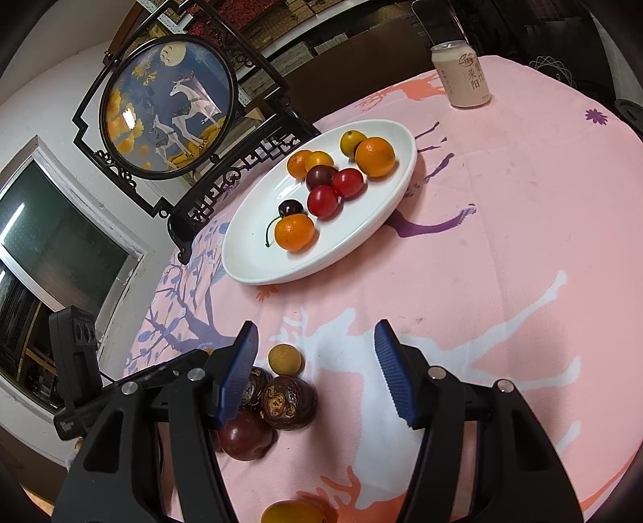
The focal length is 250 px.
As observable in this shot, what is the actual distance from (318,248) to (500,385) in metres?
0.19

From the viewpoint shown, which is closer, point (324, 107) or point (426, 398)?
point (426, 398)

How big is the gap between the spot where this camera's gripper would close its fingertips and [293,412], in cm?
6.0

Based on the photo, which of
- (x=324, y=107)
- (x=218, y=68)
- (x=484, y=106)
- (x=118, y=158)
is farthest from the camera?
(x=324, y=107)

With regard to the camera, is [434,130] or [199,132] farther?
[199,132]

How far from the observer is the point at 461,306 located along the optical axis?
12.9cm

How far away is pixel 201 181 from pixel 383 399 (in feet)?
1.65

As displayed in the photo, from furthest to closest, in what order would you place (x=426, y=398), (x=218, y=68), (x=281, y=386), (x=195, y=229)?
(x=195, y=229) → (x=218, y=68) → (x=281, y=386) → (x=426, y=398)

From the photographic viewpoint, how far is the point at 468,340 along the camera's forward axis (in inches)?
4.53

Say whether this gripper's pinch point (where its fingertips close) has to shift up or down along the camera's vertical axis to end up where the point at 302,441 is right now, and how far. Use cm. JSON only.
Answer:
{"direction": "down", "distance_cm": 8.3}

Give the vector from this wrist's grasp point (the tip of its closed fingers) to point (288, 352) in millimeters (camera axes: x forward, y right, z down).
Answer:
(37, -22, 27)

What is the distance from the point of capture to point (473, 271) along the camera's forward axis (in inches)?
5.32

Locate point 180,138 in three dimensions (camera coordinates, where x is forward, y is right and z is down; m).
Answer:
(0.387, -0.272, -0.245)

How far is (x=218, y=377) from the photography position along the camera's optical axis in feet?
0.25

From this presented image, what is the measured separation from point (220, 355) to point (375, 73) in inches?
44.50

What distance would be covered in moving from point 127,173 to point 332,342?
549mm

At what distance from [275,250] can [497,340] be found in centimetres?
23.4

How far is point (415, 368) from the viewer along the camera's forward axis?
81mm

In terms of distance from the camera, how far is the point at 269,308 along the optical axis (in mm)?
231

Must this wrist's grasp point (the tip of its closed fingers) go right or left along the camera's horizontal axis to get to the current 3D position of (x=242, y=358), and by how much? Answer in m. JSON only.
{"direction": "left", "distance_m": 0.033}

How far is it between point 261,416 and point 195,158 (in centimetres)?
46.7

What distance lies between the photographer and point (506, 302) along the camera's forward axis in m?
0.11

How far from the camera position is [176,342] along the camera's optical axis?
0.31 m

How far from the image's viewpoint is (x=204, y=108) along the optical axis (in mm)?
367

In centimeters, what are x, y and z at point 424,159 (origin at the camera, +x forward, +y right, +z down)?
(22.1, 10.9, -10.5)

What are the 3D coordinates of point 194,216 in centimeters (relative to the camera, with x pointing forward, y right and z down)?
(50.7, -28.2, -10.5)
